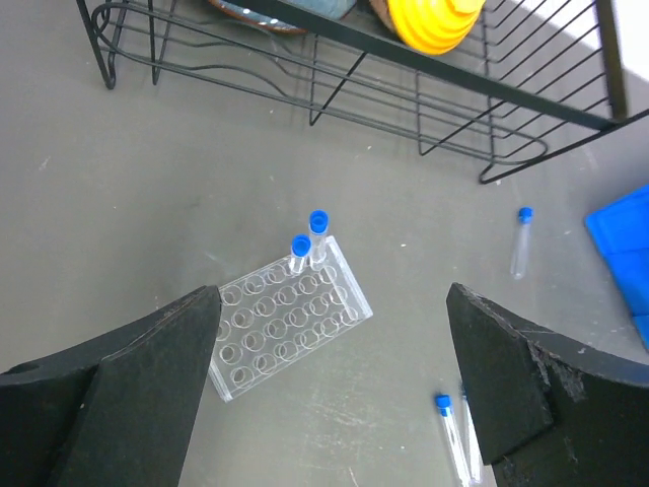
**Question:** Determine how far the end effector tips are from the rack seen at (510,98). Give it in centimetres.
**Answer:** About 22.9cm.

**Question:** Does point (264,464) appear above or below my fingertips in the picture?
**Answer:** Below.

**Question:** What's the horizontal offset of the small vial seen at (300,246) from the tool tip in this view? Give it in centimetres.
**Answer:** Left 2.1cm.

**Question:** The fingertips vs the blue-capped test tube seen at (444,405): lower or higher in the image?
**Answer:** Higher.

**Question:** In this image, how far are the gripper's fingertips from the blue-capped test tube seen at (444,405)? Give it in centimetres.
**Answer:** About 26.6cm.

